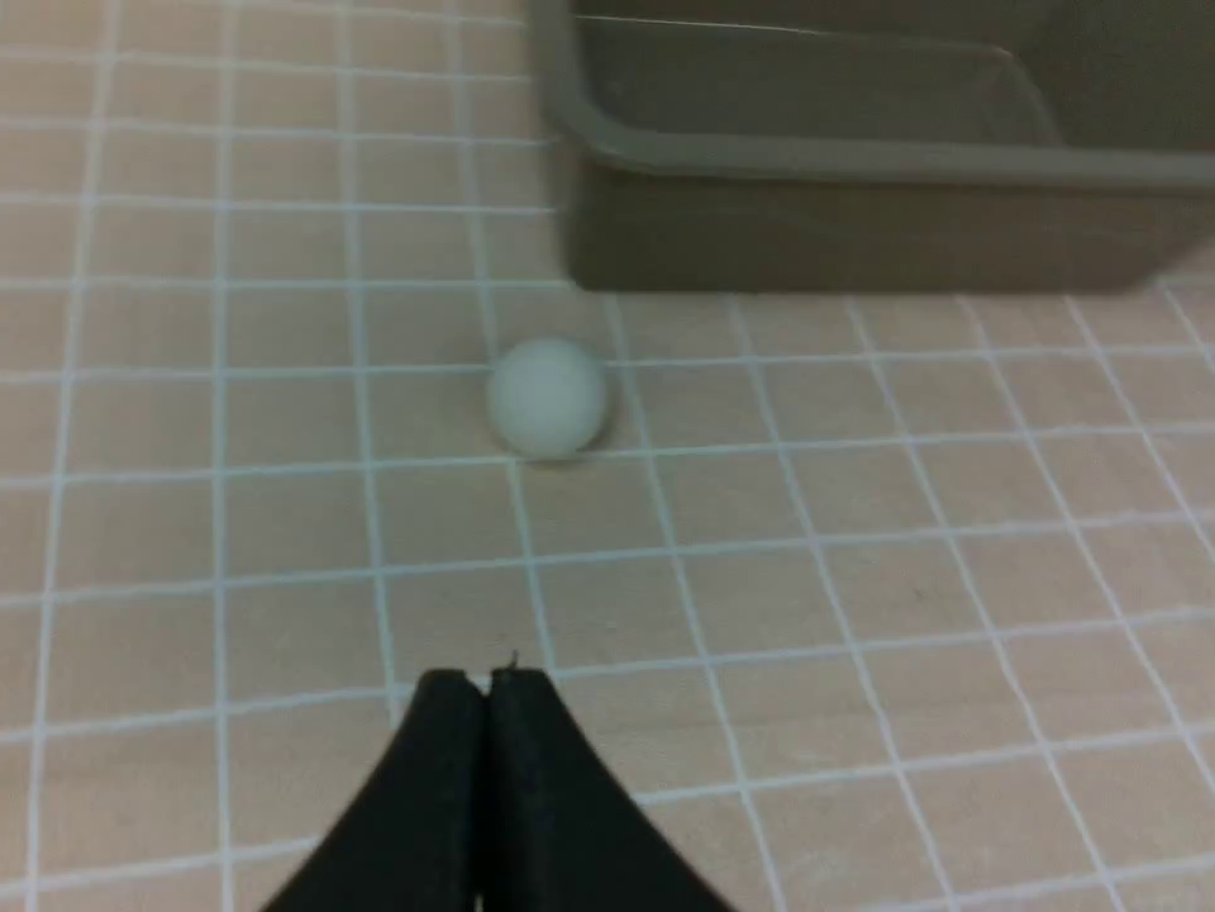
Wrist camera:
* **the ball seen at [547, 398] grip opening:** 41 millimeters.
